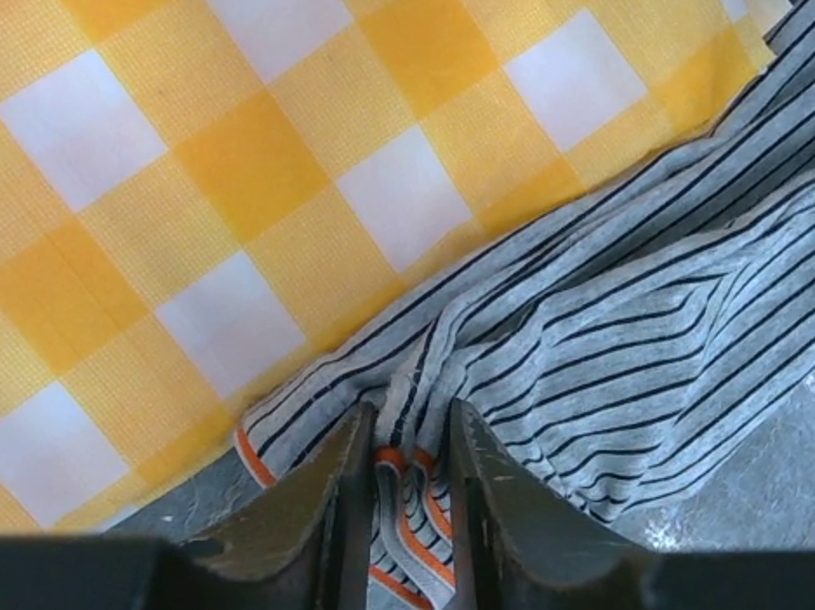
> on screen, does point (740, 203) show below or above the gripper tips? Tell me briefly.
In the image, point (740, 203) is above the gripper tips.
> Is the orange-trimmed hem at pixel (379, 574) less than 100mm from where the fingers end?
yep
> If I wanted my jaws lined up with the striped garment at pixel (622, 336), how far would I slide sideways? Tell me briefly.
Something like 50mm to the right.
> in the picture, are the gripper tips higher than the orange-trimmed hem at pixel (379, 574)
Yep.
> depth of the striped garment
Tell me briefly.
About 160mm.
